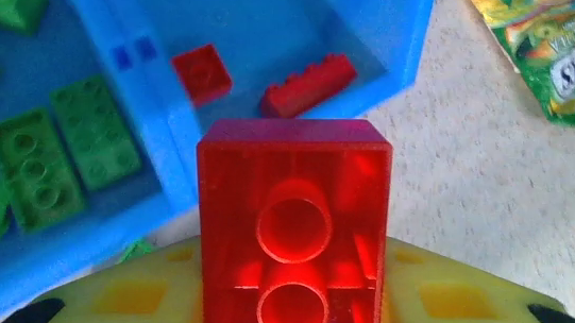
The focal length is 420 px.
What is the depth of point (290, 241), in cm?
6.9
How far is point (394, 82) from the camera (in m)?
0.261
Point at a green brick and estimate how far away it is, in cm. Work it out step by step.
Position in the image: (33, 165)
Edges: (16, 117), (54, 222)
Apparent size = √((54 - 16)² + (222 - 117)²) = 112 px
Actual size ≈ 6.3 cm
Depth = focal length × actual size / apparent size = 420 × 6.3 / 112 = 23.6 cm
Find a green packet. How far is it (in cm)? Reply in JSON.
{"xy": [547, 14], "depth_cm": 34.8}
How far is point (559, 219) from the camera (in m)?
0.334
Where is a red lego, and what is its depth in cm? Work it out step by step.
Position in the image: (294, 189)
Edges: (202, 240), (385, 240)
Apparent size = 385 - 202 = 183 px
Actual size ≈ 3.1 cm
Depth = focal length × actual size / apparent size = 420 × 3.1 / 183 = 7.1 cm
